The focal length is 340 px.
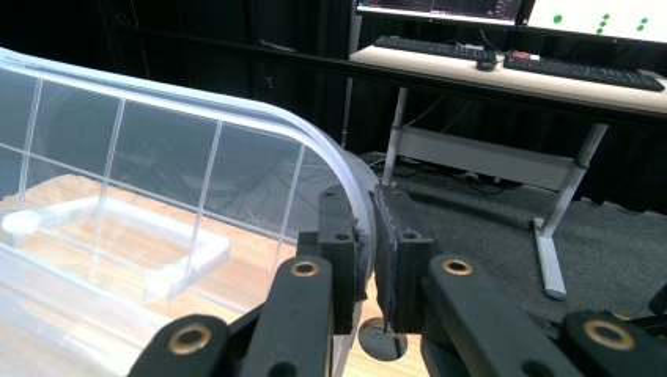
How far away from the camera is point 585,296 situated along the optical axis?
4.249ft

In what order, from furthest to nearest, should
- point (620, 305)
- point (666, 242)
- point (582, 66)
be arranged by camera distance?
point (666, 242) → point (620, 305) → point (582, 66)

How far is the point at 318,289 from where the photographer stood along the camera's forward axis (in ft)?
0.211

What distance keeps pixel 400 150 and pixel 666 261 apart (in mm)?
1268

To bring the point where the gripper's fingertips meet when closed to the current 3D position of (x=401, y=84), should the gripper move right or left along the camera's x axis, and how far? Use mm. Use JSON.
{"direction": "right", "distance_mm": 186}

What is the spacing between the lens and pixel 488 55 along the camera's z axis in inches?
45.39

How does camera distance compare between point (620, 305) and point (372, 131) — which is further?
point (372, 131)

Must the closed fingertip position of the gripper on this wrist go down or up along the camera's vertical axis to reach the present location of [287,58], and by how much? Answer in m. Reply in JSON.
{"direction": "up", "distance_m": 0.414}

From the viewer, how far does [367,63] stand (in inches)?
39.88

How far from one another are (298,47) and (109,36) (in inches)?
35.72

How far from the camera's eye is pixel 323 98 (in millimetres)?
2029

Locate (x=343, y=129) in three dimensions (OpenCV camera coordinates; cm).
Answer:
(6.7, -36.3, 210.7)

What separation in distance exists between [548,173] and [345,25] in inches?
47.36

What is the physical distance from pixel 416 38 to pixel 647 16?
2.581 feet

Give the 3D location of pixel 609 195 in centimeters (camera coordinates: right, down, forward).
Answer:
(147.6, 3.8, 180.8)

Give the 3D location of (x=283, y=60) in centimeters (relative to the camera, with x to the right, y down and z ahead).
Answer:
(-15.4, -40.4, 107.5)

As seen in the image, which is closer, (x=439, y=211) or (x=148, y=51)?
(x=148, y=51)

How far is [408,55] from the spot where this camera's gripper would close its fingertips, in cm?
116.6

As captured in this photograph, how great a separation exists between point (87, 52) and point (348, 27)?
116.2 cm

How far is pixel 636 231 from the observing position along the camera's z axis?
66.06 inches

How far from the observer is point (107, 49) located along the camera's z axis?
3.881 ft

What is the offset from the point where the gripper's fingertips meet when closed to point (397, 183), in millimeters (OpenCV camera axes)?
(348, -37, 1788)

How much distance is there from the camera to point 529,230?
161.6 centimetres

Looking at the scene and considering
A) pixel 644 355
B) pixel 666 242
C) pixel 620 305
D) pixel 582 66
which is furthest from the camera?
pixel 666 242

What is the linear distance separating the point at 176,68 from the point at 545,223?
67.15 inches

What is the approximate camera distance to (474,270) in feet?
0.229
